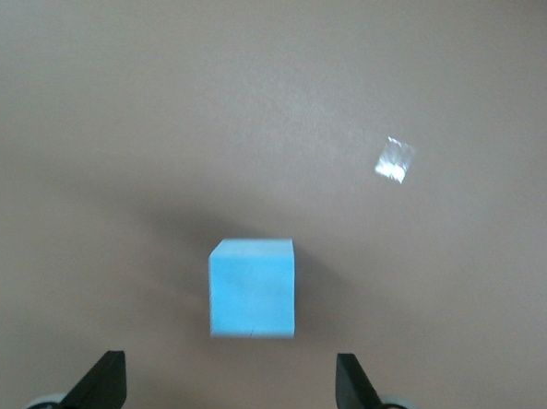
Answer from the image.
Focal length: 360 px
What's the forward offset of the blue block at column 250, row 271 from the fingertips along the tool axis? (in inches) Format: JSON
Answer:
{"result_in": 3.9}
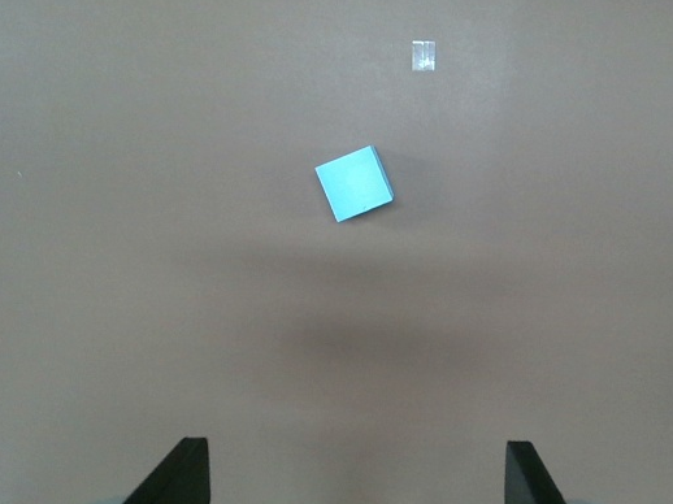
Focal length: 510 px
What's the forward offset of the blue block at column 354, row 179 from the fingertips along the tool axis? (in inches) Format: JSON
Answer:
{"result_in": 14.4}
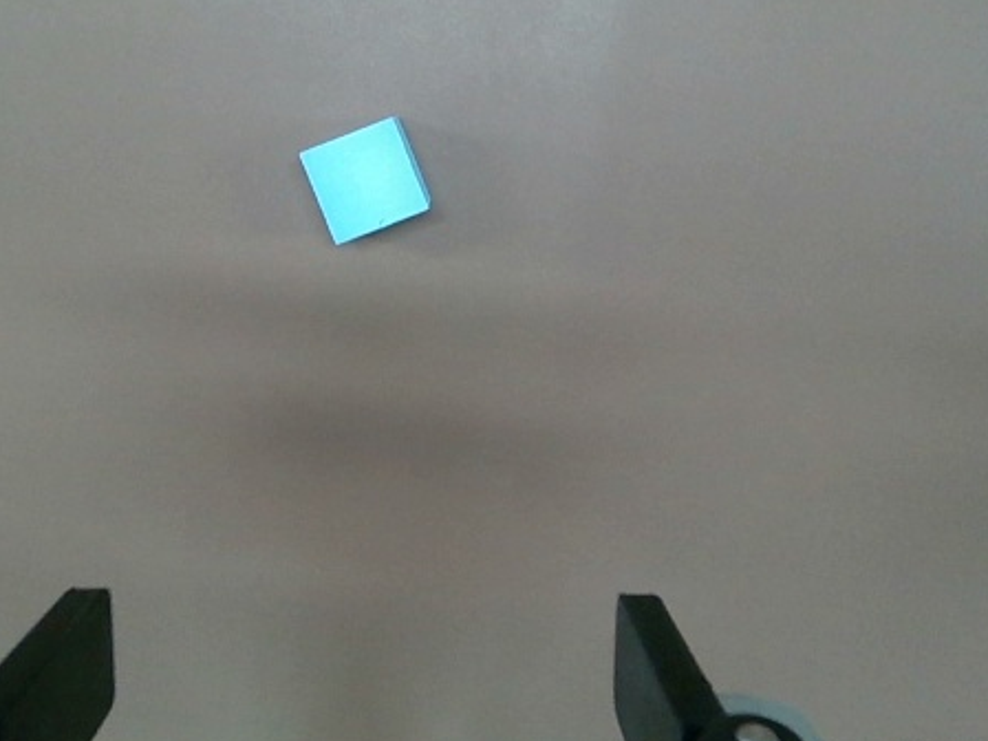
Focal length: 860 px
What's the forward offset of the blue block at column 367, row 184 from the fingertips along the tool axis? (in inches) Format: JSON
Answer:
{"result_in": 14.5}
